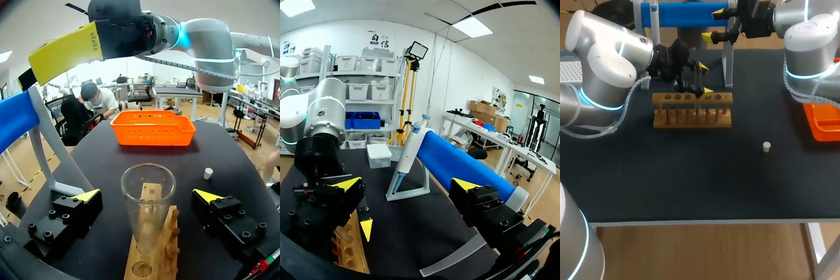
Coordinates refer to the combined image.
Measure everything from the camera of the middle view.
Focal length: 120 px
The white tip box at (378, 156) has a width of 11.1 cm.
